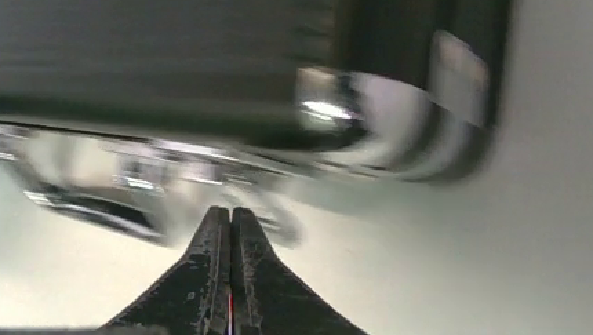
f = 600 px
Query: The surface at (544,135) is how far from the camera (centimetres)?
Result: Somewhere near 14.9 centimetres.
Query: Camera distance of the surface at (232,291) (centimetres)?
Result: The surface at (232,291) sits about 9.2 centimetres away.
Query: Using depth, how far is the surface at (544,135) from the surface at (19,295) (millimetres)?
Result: Somewhere around 245 millimetres.
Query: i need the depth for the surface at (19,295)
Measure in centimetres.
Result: The camera is 28.0 centimetres from the surface at (19,295).
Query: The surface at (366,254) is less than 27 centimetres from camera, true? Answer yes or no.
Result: yes
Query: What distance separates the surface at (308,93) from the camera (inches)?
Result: It's roughly 4.3 inches from the lens.
